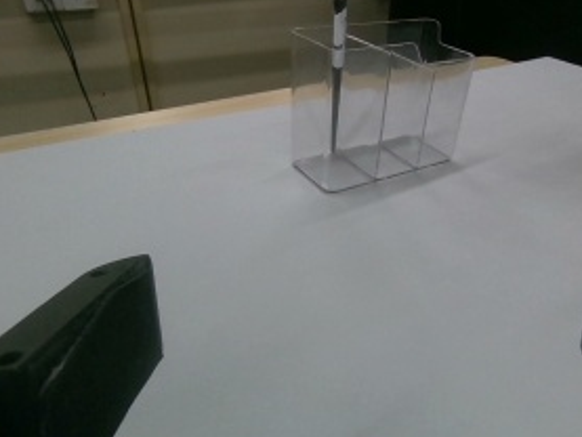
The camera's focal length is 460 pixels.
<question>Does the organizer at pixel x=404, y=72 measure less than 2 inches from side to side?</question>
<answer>no</answer>
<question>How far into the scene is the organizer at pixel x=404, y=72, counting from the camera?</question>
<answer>approx. 0.304 meters</answer>
